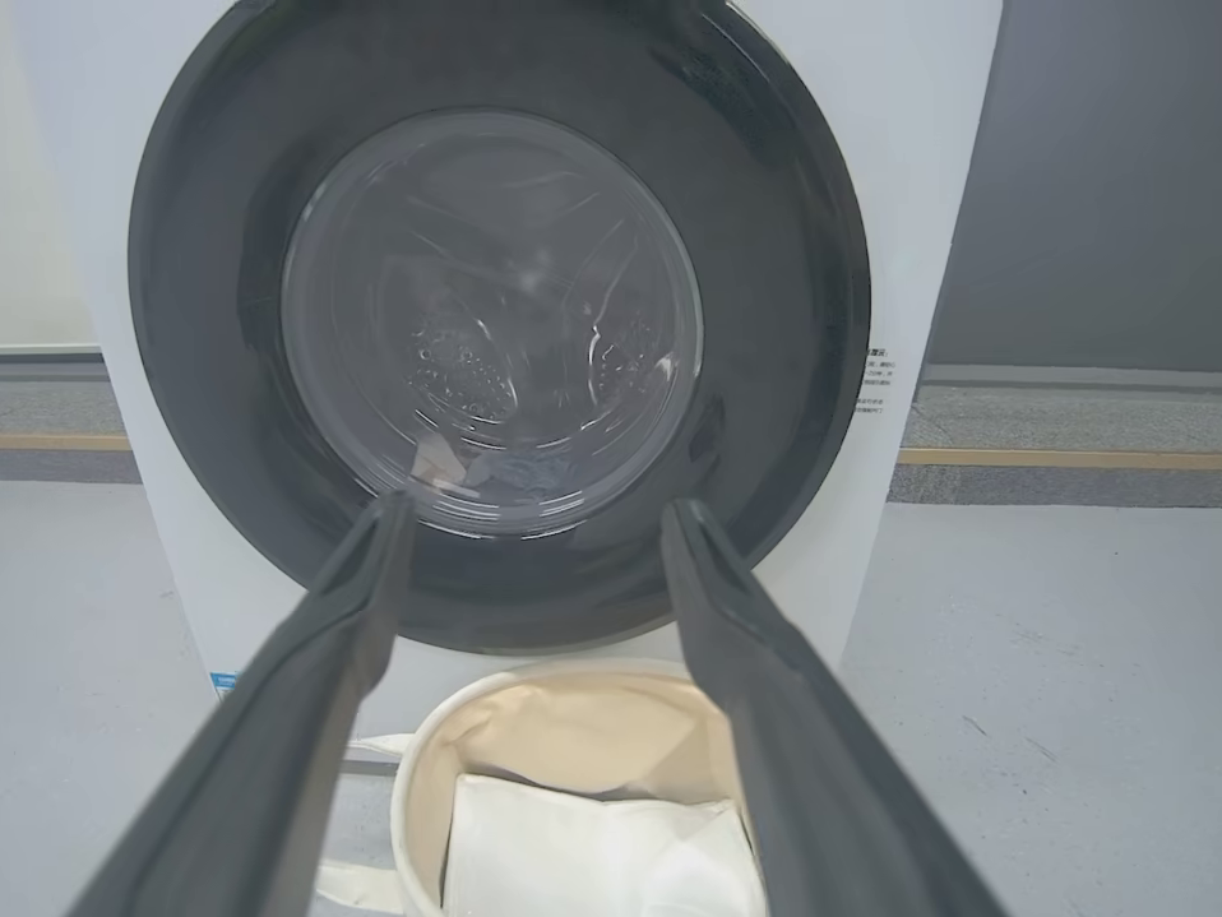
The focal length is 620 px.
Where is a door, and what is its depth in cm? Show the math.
Position in the image: (791, 316)
Opposite edges: (137, 326), (868, 326)
Apparent size = 868 - 137 = 731 px
True size: about 47.9 cm
Depth = focal length * true size / apparent size = 620 * 47.9 / 731 = 40.6 cm
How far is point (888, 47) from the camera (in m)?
0.346
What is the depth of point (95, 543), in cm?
108.3
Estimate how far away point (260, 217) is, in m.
0.408
